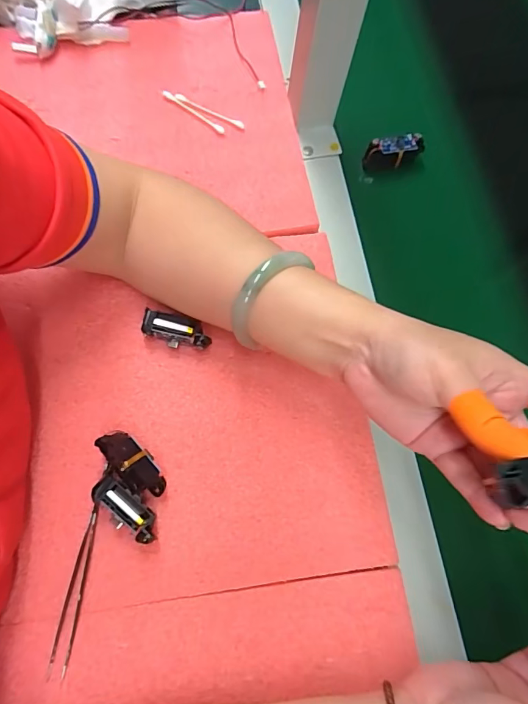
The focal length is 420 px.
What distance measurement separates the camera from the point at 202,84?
0.423 meters

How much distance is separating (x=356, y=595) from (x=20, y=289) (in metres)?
0.345

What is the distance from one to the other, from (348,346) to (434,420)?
0.207ft

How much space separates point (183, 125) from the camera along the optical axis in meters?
0.409

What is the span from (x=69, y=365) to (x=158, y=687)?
0.231 meters

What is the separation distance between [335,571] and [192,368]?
0.179 metres

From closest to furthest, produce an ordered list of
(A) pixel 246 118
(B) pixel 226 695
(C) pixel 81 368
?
1. (B) pixel 226 695
2. (C) pixel 81 368
3. (A) pixel 246 118

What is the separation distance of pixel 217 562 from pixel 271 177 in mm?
322

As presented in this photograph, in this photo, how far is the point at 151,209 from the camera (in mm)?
277

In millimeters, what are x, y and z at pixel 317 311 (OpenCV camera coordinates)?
(30, -21, 256)

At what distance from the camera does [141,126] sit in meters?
0.406

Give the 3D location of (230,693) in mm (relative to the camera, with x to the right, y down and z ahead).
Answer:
(-22, 220, 246)

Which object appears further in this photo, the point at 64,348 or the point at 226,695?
the point at 64,348

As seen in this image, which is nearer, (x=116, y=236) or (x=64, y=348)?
(x=116, y=236)

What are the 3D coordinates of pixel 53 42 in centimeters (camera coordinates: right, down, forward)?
(-20.4, -28.9, 41.9)

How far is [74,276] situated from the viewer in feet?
1.129

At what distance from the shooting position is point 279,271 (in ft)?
0.881

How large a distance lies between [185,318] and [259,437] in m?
0.106

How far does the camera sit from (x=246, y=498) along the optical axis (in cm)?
29.2

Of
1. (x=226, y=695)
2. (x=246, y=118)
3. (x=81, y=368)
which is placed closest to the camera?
(x=226, y=695)

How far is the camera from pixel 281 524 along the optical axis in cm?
28.6

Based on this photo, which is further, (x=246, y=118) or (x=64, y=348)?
(x=246, y=118)

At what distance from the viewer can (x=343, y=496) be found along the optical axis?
0.971ft
